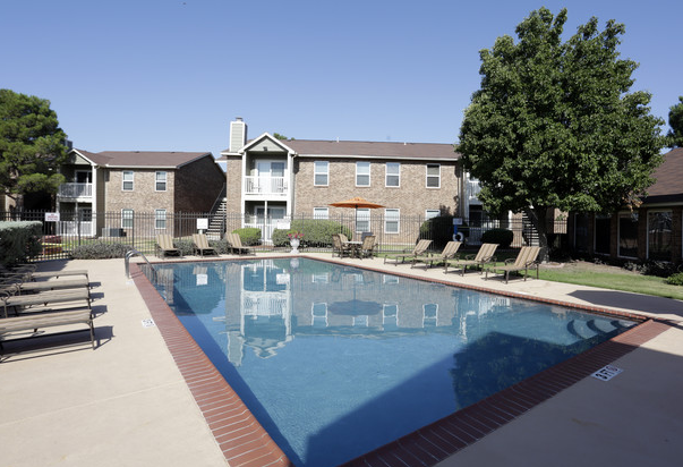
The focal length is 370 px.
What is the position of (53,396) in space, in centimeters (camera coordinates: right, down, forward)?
(-292, 165, 378)

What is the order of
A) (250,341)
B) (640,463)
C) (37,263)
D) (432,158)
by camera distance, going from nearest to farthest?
(640,463)
(250,341)
(37,263)
(432,158)

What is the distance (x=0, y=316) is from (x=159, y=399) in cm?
538

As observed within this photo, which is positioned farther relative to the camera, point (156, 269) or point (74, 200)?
point (74, 200)

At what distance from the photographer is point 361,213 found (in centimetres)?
2654

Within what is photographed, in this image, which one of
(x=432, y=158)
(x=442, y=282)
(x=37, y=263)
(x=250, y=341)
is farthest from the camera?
(x=432, y=158)

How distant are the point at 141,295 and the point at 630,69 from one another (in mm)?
19045

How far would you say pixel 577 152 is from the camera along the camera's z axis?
13356 millimetres

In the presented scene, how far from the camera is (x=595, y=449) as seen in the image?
3.01 metres

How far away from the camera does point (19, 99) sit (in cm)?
2840

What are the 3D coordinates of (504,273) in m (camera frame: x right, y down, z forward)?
(6.08, 1.50, 13.65)

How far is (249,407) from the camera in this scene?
4275 mm

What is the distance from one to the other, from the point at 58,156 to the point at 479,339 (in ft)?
110

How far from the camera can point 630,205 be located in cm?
1477

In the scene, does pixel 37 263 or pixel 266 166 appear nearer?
pixel 37 263

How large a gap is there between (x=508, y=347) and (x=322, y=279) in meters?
7.58

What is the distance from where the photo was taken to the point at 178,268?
50.0 feet

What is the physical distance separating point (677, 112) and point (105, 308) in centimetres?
4404

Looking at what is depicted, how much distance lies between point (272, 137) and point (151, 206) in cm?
1235

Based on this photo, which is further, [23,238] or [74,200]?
[74,200]

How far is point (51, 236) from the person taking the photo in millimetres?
23657

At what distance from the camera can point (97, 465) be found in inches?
106

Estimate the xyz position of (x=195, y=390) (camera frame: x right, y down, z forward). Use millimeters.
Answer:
(-1525, 1638, 3872)
